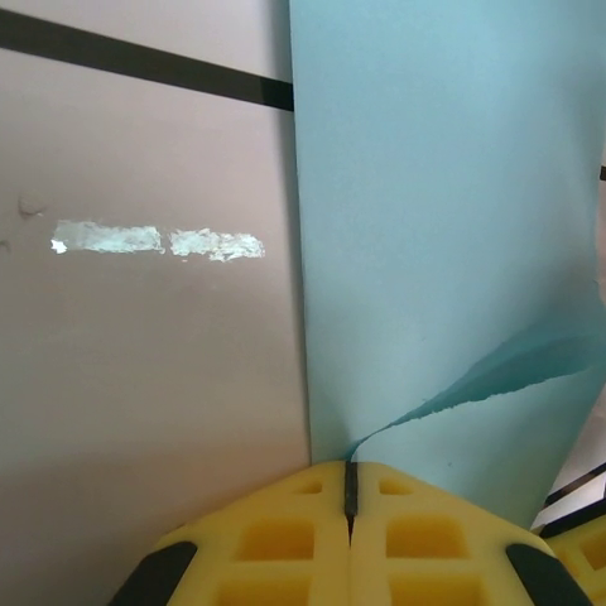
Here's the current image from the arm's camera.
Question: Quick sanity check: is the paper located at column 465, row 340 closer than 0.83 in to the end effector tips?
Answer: No

